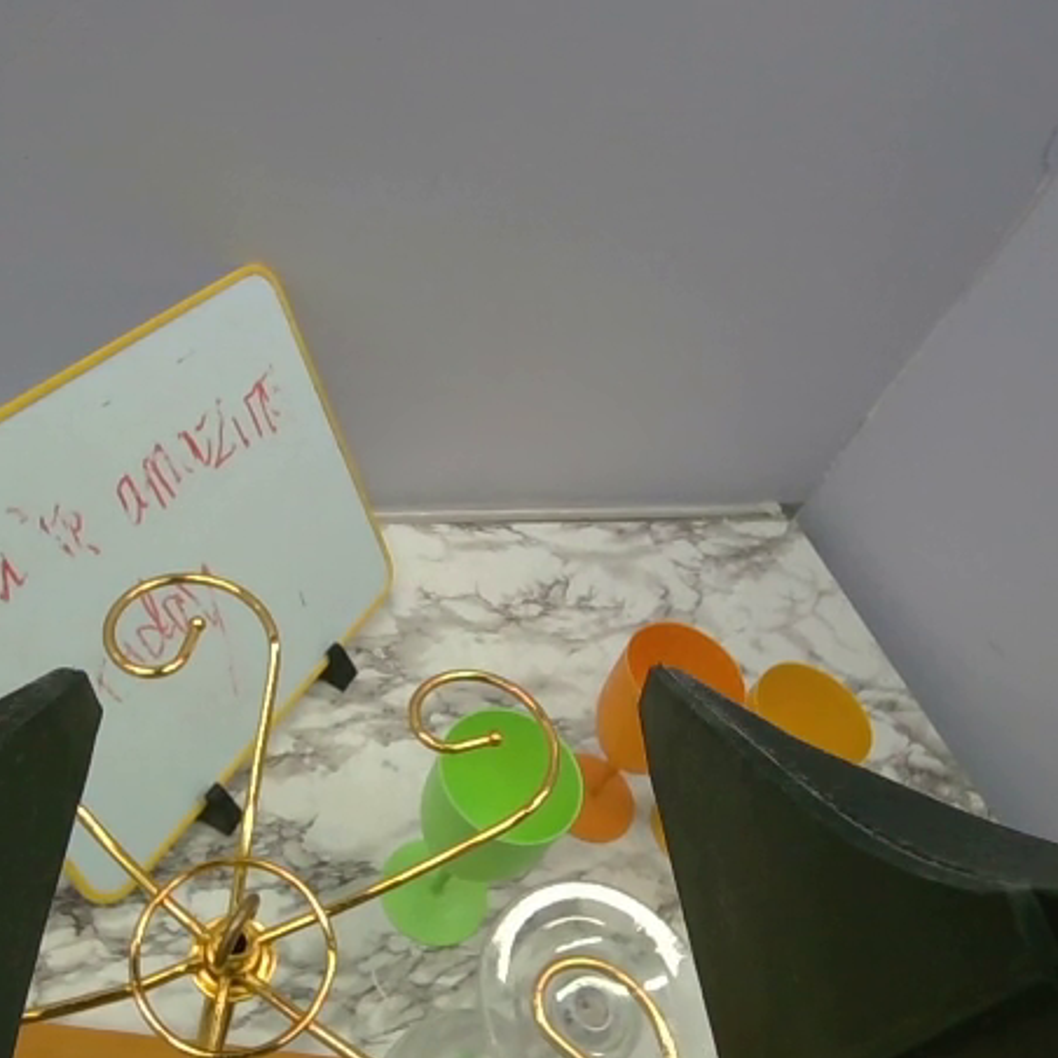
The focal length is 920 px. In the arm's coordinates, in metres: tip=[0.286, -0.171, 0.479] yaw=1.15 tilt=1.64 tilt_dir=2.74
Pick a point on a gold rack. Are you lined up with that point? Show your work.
Gold rack: at (232, 949)
Spot straight below the gripper: (254, 1001)
Error right in the picture: about -0.008 m
Error up in the picture: about 0.011 m
Picture right, in the arm's axes = (cos(yaw), sin(yaw)) = (cos(1.15), sin(1.15)) = (0.408, 0.913)
Picture up, in the arm's axes = (-sin(yaw), cos(yaw)) = (-0.913, 0.408)
Move = error right * picture right + error up * picture up = -0.008 * (0.408, 0.913) + 0.011 * (-0.913, 0.408) = (-0.013, -0.003) m
Goal = tip + move = (0.286, -0.171) + (-0.013, -0.003) = (0.273, -0.174) m
Length of the move = sqrt((-0.013)^2 + (-0.003)^2) = 0.013 m
Lined up (within 0.02 m)? 0.013 < 0.02, so yes
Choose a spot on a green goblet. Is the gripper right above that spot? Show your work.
Green goblet: at (473, 789)
Spot straight below the gripper: (254, 1001)
Error right in the picture: about 0.128 m
Error up in the picture: about 0.187 m
Picture right, in the arm's axes = (cos(yaw), sin(yaw)) = (cos(1.15), sin(1.15)) = (0.408, 0.913)
Picture up, in the arm's axes = (-sin(yaw), cos(yaw)) = (-0.913, 0.408)
Move = error right * picture right + error up * picture up = 0.128 * (0.408, 0.913) + 0.187 * (-0.913, 0.408) = (-0.119, 0.193) m
Goal = tip + move = (0.286, -0.171) + (-0.119, 0.193) = (0.167, 0.022) m
Length of the move = sqrt((-0.119)^2 + 0.193^2) = 0.227 m
Lined up (within 0.02 m)? 0.227 >= 0.02, so no
